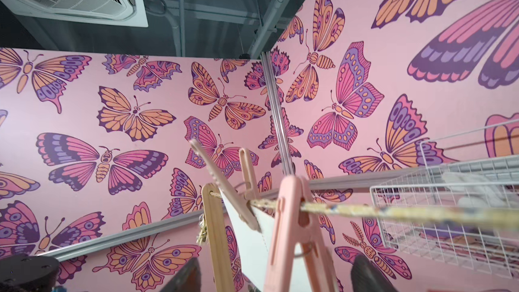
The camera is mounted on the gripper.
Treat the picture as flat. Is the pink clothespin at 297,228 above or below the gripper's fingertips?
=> above
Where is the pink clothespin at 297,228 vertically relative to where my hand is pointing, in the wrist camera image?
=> 2.2 centimetres up
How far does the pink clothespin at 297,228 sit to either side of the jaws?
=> 0.9 centimetres to the right
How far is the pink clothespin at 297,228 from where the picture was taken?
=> approx. 8.7 centimetres
